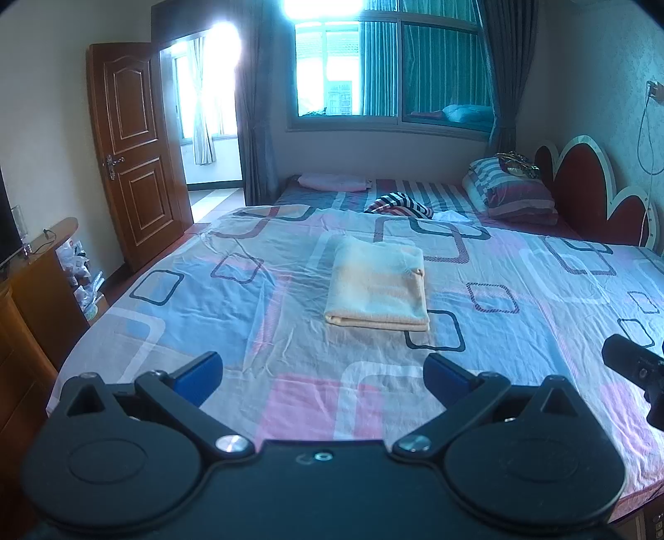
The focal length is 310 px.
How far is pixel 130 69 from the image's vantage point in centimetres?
165.4

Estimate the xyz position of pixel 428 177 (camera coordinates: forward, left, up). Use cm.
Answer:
(223.5, -81.2, 81.3)

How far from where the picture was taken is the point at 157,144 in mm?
2230

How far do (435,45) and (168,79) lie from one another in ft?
7.85

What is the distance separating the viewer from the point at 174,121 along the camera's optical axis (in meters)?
2.40

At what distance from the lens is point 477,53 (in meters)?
1.87

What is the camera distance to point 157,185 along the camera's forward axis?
2353 millimetres

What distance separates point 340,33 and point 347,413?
337.2 cm

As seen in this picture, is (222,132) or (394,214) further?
(222,132)

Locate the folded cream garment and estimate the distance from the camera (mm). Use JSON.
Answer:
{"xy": [379, 287], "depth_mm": 587}

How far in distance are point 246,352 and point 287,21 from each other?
2.47m

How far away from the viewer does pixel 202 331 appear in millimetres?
504

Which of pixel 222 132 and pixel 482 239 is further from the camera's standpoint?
pixel 222 132

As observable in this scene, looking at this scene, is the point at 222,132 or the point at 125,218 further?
the point at 222,132

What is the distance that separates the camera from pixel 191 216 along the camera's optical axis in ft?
9.41

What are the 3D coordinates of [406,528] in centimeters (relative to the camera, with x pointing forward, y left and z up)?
(3.8, -1.4, -4.1)

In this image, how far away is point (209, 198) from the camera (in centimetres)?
362.2

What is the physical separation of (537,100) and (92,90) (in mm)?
3356

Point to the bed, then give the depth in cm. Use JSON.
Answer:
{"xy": [233, 316], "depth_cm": 54.4}
